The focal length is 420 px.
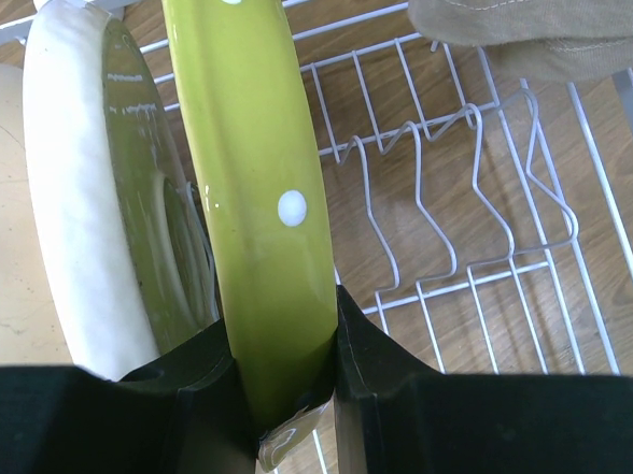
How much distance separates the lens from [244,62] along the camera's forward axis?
0.265 ft

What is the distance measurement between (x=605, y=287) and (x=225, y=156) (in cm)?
29.6

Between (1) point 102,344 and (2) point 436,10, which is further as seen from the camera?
(2) point 436,10

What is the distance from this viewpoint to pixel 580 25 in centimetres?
12.3

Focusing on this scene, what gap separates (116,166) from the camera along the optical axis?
0.358 ft

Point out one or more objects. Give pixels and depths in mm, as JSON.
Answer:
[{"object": "pale-green plate", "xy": [88, 194], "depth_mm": 99}, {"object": "prongs", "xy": [446, 241], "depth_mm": 290}, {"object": "tan hem", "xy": [539, 23], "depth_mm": 127}]

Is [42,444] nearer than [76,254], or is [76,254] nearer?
[42,444]

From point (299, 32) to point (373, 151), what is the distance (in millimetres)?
106

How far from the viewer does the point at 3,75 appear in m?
0.162

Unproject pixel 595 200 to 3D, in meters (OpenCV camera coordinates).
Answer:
(0.191, -0.025, 0.285)

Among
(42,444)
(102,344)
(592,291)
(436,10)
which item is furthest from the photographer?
(592,291)

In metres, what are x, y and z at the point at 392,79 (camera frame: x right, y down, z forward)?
(0.054, -0.114, 0.303)

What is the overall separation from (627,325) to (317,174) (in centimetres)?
28.7

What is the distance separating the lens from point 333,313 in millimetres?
97

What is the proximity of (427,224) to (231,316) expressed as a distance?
0.231 meters

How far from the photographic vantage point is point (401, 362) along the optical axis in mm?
80

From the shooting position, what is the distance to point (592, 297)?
278 mm

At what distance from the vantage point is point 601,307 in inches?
10.98
